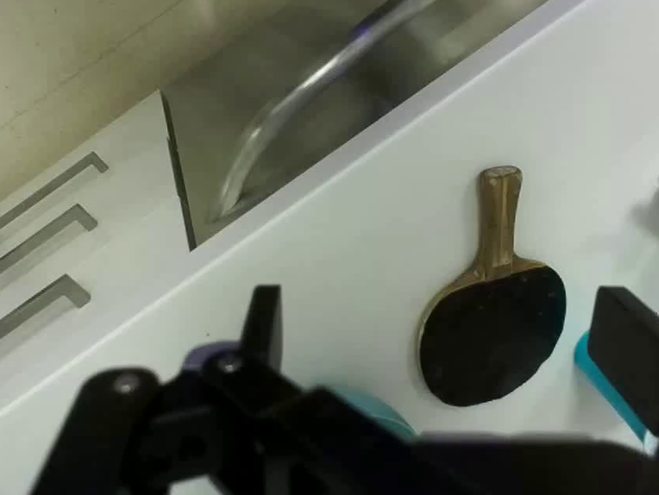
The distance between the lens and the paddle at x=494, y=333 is 53.1 cm.
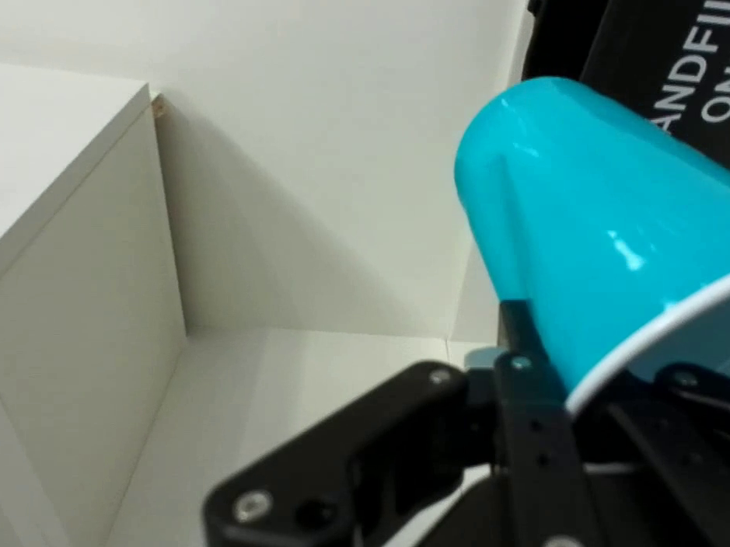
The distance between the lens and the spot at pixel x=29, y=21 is 55.3 cm.
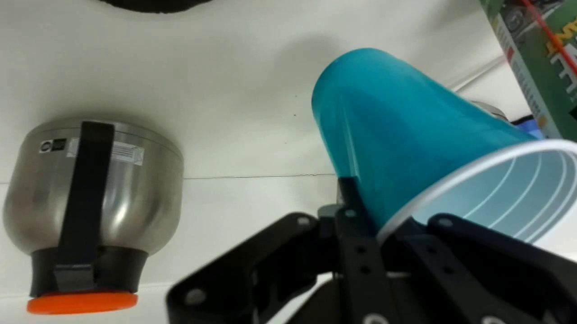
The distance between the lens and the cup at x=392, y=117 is 13.9 cm.
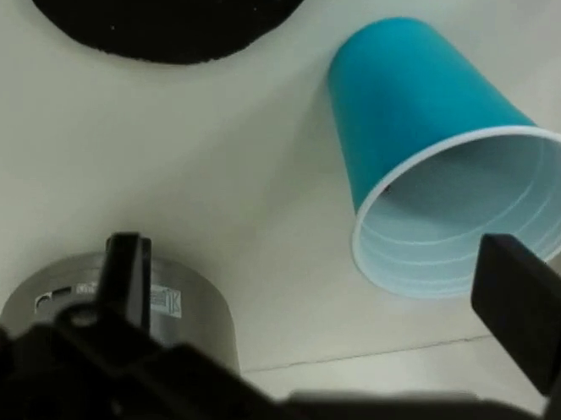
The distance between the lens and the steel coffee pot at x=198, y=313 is 39.0 cm.
